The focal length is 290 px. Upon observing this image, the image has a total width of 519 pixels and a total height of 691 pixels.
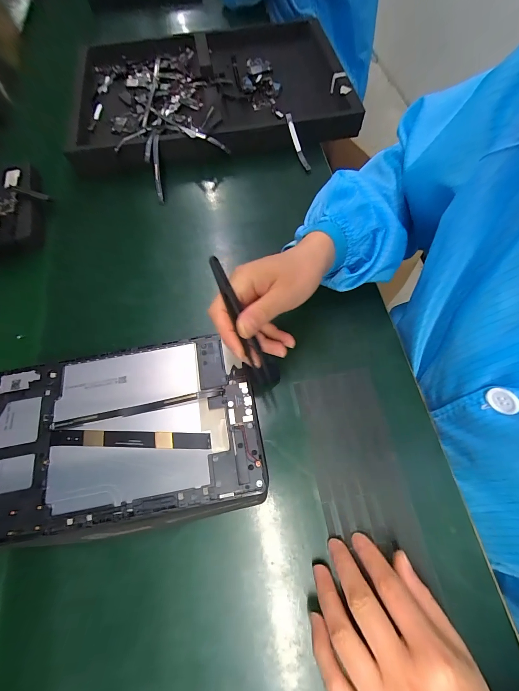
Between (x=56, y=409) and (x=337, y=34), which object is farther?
(x=337, y=34)

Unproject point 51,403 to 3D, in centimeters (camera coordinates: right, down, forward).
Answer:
(-19.7, 5.5, 27.7)

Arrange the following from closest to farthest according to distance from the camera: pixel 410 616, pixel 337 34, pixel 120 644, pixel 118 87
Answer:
1. pixel 410 616
2. pixel 120 644
3. pixel 118 87
4. pixel 337 34

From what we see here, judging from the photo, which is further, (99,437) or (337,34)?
(337,34)

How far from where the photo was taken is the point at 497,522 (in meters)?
0.23

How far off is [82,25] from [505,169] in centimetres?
128.7

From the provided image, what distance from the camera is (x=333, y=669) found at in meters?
0.18

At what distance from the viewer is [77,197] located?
42.2cm

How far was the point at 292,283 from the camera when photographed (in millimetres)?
248

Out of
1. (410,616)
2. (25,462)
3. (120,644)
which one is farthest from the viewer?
(25,462)

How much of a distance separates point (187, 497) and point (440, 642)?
0.618ft

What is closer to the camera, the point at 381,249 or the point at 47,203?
the point at 381,249

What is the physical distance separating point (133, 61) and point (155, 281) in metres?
0.50

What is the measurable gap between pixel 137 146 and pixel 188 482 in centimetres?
43.8

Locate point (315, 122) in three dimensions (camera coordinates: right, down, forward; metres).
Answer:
(0.080, -0.320, 0.419)

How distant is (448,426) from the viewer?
10.46 inches

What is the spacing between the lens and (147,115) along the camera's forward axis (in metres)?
0.46

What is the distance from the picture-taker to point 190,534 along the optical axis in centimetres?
25.2

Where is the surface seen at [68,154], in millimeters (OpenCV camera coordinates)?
(-269, -269, 411)

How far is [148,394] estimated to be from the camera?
0.28 meters

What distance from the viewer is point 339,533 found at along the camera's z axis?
0.817 feet

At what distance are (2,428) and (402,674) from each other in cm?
35.4

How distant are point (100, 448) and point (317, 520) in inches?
7.89
